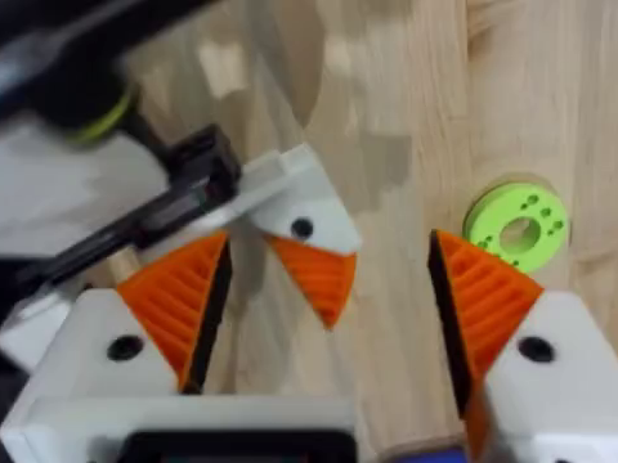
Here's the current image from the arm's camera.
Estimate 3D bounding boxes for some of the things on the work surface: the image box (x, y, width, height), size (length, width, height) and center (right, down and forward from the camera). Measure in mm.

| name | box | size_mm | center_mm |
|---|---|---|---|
| lime green plastic ring | [464, 183, 105, 90] | [88, 70, 21] | [182, -10, 412] |

